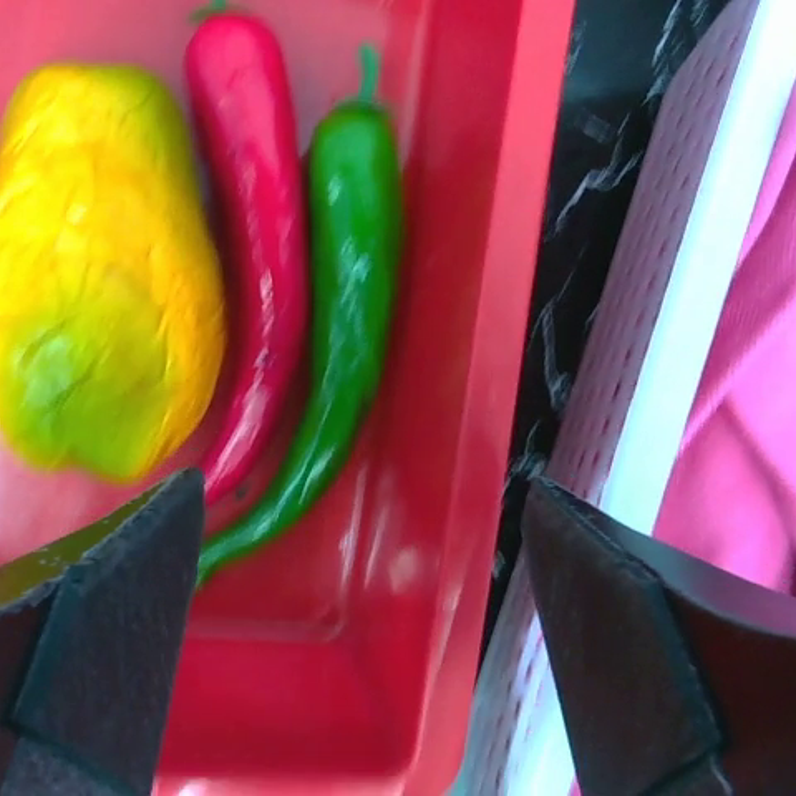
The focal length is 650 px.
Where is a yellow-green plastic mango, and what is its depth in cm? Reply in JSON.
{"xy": [93, 342], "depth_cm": 14.8}
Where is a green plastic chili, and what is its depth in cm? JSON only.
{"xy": [342, 281], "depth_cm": 19.4}
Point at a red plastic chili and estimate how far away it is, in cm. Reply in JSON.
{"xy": [252, 249], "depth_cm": 19.1}
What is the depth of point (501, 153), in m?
0.155
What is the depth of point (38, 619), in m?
0.076
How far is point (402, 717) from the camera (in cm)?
16.9
